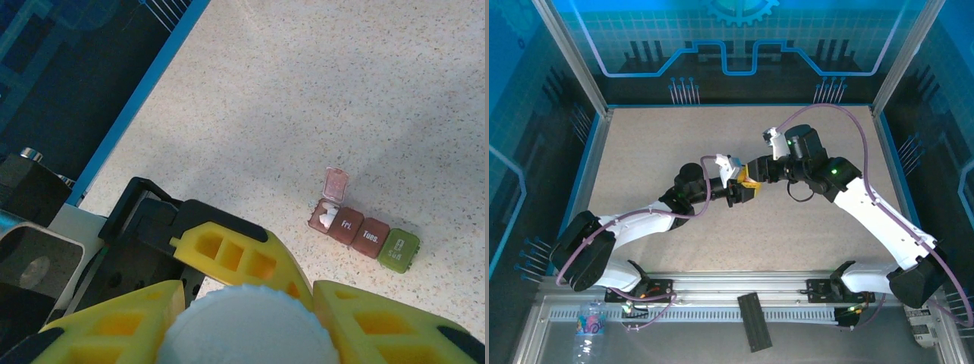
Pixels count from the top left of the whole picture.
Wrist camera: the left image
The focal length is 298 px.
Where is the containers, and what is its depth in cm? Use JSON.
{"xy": [361, 231], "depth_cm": 32.1}
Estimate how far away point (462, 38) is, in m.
0.366
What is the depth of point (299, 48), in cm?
49.1
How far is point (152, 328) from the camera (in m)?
0.065
